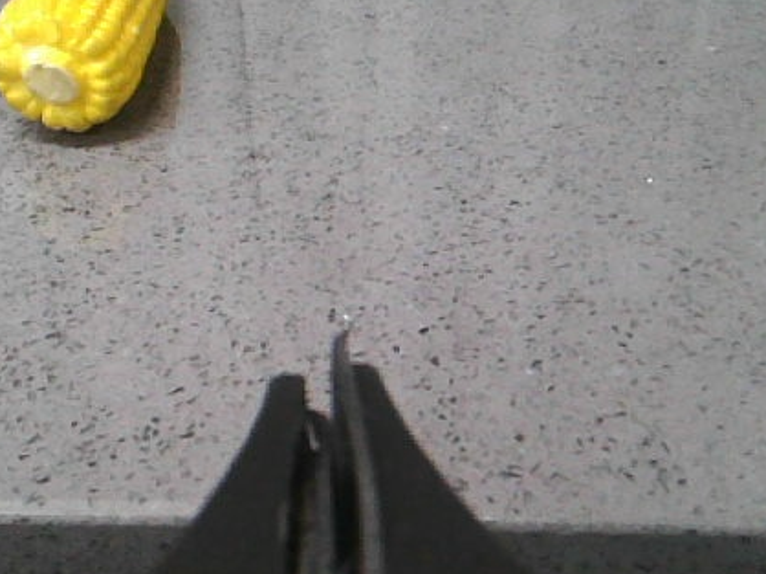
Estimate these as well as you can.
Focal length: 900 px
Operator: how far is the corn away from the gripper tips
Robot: 21.6 cm
